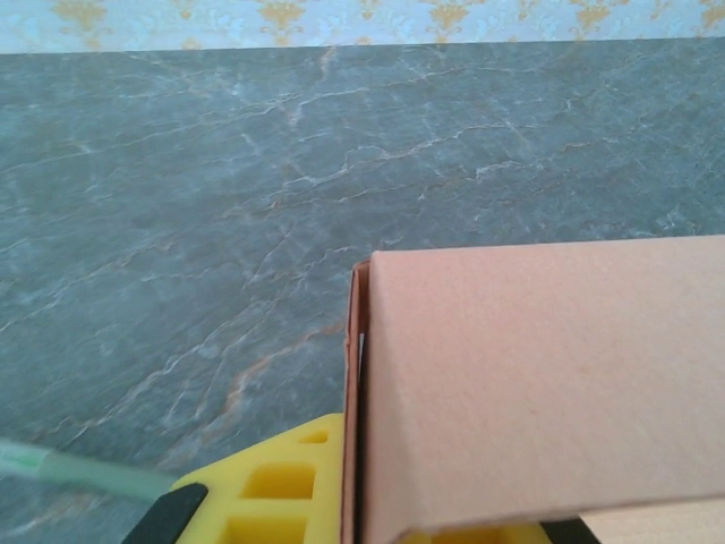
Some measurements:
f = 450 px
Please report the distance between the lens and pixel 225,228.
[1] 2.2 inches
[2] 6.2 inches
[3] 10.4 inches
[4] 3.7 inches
3
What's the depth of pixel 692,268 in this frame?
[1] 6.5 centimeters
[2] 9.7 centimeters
1
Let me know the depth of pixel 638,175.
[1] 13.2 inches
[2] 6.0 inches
1
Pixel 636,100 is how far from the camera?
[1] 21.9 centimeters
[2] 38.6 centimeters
2
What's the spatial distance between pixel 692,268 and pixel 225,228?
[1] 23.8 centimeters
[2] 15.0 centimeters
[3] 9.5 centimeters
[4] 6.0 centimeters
1
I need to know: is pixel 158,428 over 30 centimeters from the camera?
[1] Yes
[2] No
2
